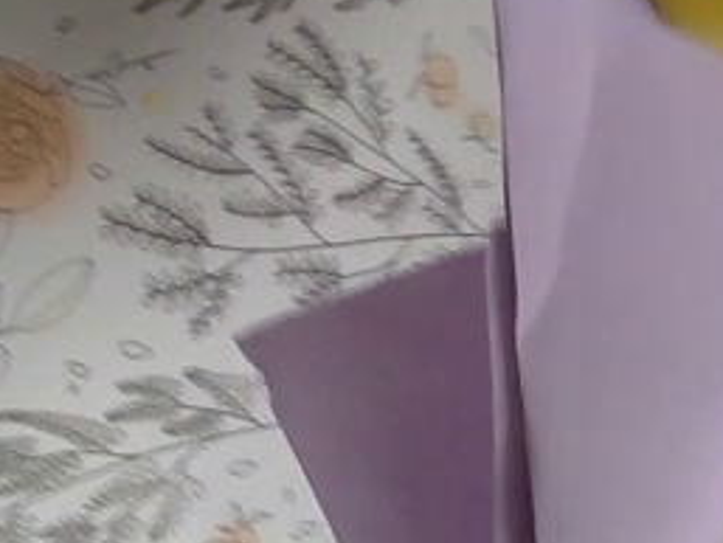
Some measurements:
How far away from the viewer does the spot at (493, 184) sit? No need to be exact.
30 centimeters
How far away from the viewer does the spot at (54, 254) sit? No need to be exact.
22 centimeters
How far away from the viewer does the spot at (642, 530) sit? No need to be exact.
12 centimeters
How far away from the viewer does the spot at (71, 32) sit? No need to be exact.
22 centimeters
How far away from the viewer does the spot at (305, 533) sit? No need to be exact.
25 centimeters
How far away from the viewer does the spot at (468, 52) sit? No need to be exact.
30 centimeters
